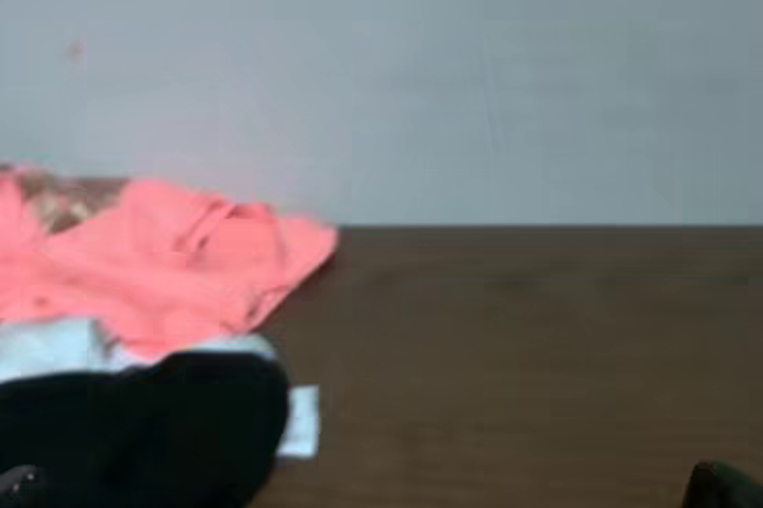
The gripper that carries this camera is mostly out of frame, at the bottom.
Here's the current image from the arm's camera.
- would 6 inches of forward travel leave the gripper short of the black garment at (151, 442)
- Yep
- Which way should the end effector shift to line up with the black garment, left or right?
- Left
